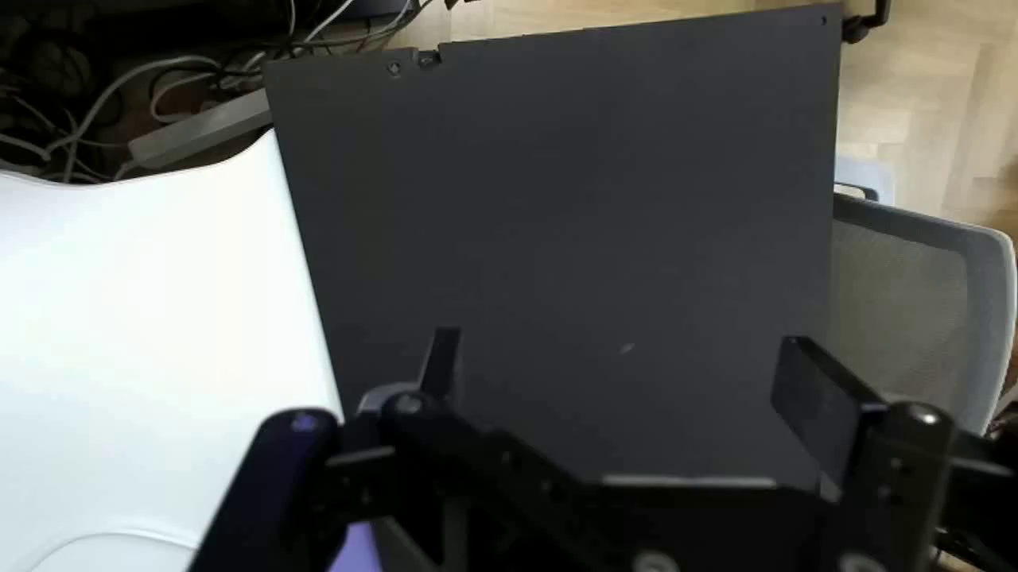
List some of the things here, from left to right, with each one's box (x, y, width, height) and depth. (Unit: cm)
1. white sheet: [0, 132, 340, 440], 55.0 cm
2. white cable: [6, 523, 194, 49], 59.9 cm
3. white power strip: [128, 89, 143, 79], 110.8 cm

